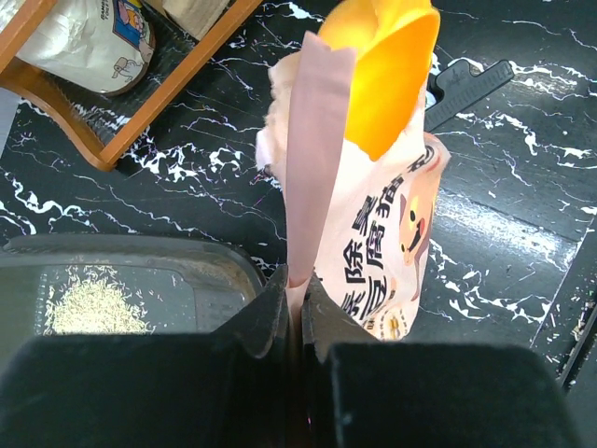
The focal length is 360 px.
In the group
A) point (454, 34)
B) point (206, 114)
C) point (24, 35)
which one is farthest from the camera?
point (206, 114)

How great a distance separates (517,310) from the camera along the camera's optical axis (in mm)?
354

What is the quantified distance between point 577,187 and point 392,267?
0.244 m

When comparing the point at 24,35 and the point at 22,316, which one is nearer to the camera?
the point at 24,35

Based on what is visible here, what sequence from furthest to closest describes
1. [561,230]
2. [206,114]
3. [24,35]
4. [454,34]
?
[206,114]
[454,34]
[561,230]
[24,35]

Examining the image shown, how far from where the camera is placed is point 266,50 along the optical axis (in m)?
0.419

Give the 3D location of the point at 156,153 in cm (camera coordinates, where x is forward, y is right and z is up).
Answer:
(45.2, -17.9, 9.2)

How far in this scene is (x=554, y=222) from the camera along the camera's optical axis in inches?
13.67

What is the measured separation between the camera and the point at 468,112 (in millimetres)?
367

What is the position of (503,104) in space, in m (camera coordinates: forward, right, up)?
(0.359, 0.203, 0.123)

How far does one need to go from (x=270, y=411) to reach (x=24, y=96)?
50.9cm

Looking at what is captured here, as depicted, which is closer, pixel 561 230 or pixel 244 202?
pixel 561 230

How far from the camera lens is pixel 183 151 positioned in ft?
1.452

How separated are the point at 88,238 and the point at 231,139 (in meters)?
0.189

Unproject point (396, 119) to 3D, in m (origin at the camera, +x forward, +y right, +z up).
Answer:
(0.179, 0.048, 0.054)

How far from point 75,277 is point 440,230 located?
44.7 cm

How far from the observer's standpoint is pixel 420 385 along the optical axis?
0.031 m

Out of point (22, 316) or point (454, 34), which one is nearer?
point (454, 34)

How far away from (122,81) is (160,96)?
45 mm

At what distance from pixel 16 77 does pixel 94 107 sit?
0.082 metres

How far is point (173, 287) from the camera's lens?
1.410 feet

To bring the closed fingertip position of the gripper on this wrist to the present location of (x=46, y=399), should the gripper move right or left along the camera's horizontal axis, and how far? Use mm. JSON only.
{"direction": "left", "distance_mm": 20}

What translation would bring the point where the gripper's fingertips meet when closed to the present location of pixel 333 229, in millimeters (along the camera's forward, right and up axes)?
(11, 17, 19)

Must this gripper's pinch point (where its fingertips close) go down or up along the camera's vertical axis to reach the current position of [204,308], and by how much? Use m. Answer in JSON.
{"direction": "down", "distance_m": 0.057}

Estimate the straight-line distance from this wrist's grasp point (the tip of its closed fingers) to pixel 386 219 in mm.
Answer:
85

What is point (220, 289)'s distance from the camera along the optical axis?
0.333 m

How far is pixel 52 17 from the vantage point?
1.029ft
